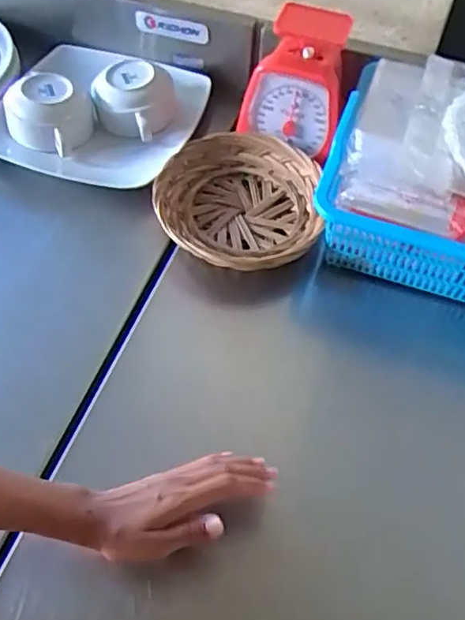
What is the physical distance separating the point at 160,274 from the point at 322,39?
0.316 m

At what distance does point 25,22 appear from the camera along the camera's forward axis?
0.930 meters

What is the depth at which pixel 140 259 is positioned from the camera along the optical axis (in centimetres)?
65.5

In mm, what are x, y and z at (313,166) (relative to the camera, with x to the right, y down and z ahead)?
(92, -164, 719)

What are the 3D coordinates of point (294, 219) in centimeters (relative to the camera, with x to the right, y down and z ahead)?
(7.0, -10.1, 70.3)

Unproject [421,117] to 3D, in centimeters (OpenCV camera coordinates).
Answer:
(19.6, -19.8, 64.9)

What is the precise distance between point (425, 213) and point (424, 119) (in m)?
0.112

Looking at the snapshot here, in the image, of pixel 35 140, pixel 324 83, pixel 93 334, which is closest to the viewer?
pixel 93 334

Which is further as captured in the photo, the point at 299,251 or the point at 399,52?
the point at 399,52

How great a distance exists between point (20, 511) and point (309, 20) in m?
0.587

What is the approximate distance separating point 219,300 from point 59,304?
0.570 feet

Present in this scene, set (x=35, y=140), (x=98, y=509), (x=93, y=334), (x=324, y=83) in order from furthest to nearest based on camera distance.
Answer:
(x=35, y=140)
(x=324, y=83)
(x=93, y=334)
(x=98, y=509)

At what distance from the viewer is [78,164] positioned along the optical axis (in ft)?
2.461

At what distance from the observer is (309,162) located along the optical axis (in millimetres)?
722

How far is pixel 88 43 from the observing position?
2.961 ft

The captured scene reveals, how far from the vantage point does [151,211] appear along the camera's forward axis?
694 mm

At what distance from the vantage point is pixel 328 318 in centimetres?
69.6

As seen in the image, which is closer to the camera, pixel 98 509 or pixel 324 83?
pixel 98 509

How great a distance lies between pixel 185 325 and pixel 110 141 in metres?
0.274

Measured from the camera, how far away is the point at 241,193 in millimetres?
732

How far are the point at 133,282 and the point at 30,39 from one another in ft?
1.706

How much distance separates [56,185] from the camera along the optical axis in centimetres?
72.9
